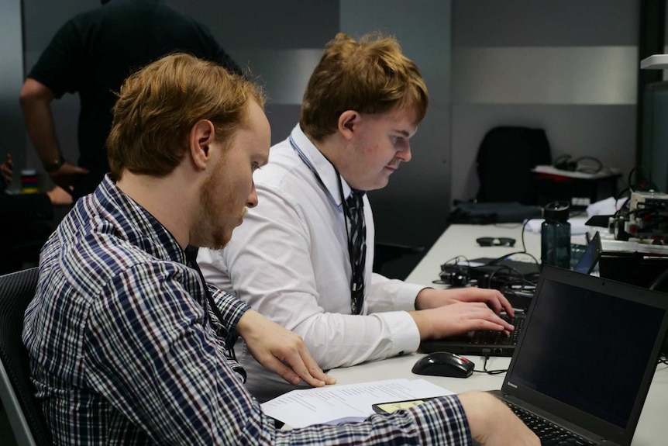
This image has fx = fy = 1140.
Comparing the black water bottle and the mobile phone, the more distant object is the black water bottle.
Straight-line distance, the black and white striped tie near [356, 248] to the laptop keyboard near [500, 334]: 1.1 ft.
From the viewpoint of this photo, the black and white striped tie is 7.4 ft away.
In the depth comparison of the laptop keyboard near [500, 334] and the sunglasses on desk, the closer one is the laptop keyboard.
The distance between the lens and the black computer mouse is 6.4 ft.
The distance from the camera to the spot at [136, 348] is 4.8 ft.
